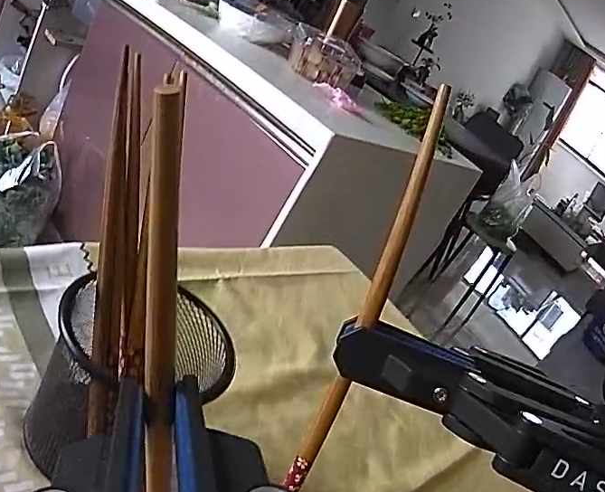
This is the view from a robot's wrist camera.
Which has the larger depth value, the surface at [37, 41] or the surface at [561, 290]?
Between the surface at [37, 41] and the surface at [561, 290], the more distant from the lens is the surface at [561, 290].

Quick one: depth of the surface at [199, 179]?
In this image, the depth of the surface at [199, 179] is roughly 1.04 m.

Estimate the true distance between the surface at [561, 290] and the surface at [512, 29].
In the real scene, the surface at [561, 290] and the surface at [512, 29] are separated by 2.99 m, point to point.

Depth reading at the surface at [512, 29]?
The estimated depth of the surface at [512, 29] from the camera is 5.70 m.

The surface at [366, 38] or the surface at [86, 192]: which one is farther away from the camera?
Of the surface at [366, 38] and the surface at [86, 192], the camera is farther from the surface at [366, 38].

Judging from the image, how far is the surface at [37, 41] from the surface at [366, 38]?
The 3D distance between the surface at [37, 41] and the surface at [366, 38] comes to 1.86 m.

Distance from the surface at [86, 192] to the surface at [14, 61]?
The vector from the surface at [14, 61] to the surface at [86, 192] has a length of 0.77 m.

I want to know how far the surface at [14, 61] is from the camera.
The surface at [14, 61] has a depth from the camera of 1.70 m.

